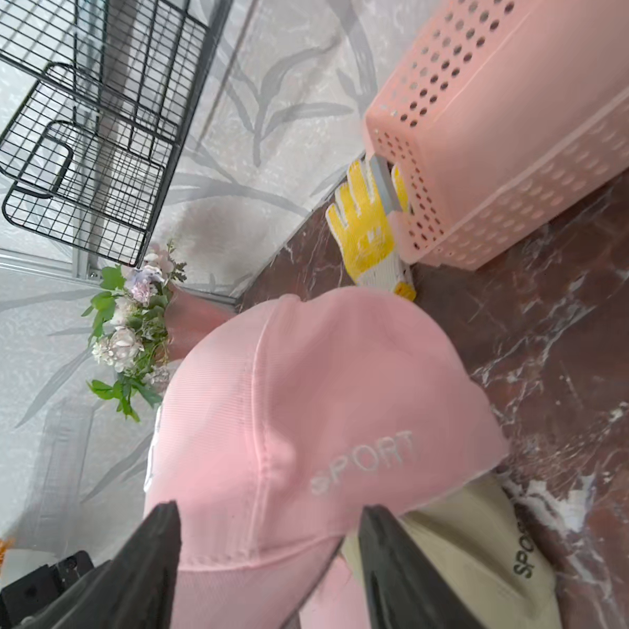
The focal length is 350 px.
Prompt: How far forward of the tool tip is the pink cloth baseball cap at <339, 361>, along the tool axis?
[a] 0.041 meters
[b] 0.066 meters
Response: [b]

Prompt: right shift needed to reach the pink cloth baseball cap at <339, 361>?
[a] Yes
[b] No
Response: [a]

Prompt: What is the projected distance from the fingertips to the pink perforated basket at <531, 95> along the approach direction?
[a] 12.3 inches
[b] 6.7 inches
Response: [a]

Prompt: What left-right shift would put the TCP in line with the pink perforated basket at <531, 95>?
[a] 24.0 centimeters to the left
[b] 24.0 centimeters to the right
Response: [b]

